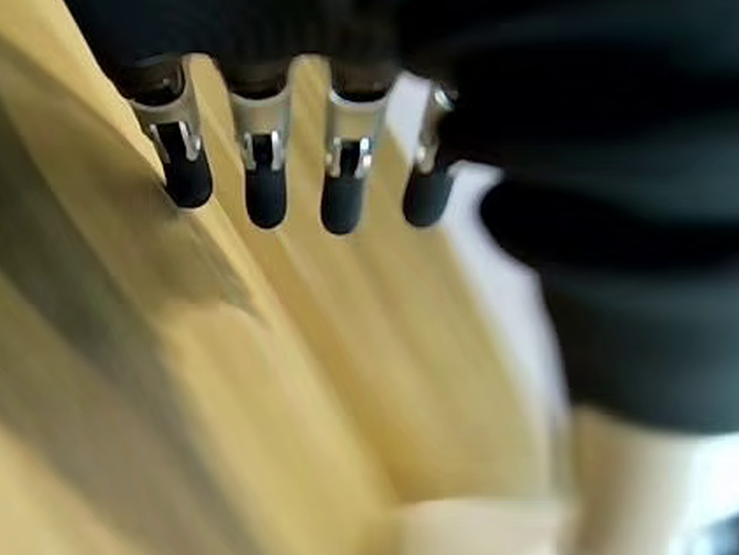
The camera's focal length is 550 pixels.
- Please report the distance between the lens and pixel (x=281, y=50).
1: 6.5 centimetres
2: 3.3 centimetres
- 1: 6.5 centimetres
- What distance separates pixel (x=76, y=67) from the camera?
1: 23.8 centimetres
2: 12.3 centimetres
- 2: 12.3 centimetres
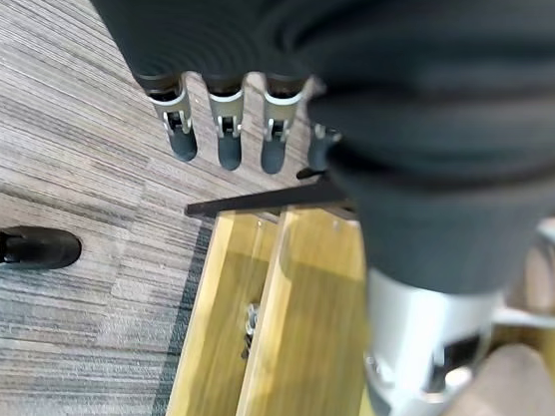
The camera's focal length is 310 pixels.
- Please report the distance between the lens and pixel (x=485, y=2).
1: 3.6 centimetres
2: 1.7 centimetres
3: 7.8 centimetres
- 1: 3.6 centimetres
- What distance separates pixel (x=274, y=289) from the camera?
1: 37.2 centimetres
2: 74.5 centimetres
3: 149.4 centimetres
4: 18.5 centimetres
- 1: 37.2 centimetres
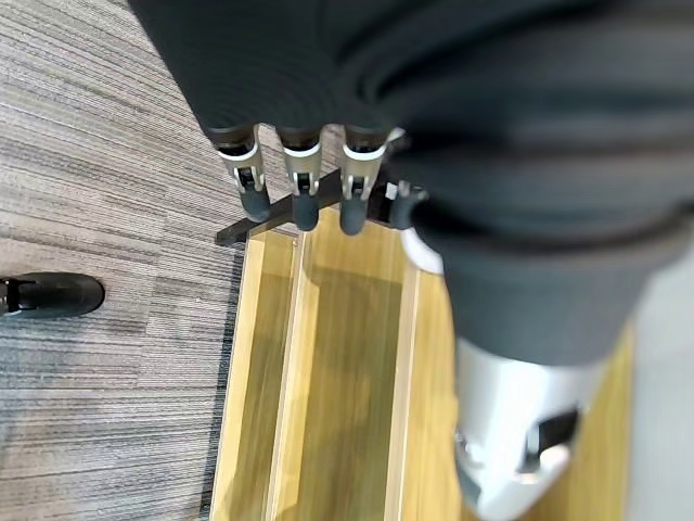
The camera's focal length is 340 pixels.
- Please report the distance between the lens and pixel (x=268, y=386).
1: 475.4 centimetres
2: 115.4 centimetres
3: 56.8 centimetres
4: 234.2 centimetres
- 3: 56.8 centimetres
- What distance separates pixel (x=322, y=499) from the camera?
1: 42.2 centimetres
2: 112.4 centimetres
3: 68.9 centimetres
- 1: 42.2 centimetres
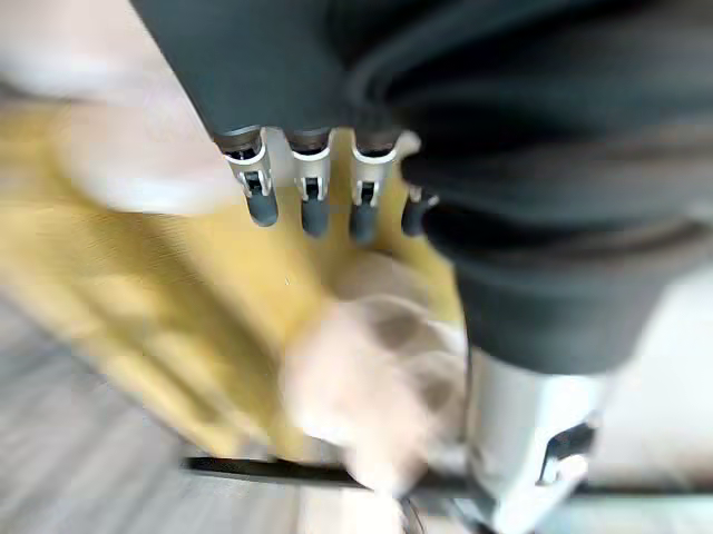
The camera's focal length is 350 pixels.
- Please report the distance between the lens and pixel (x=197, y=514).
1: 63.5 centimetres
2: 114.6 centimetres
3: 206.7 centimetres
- 1: 63.5 centimetres
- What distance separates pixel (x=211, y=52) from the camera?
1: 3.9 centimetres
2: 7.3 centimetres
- 2: 7.3 centimetres
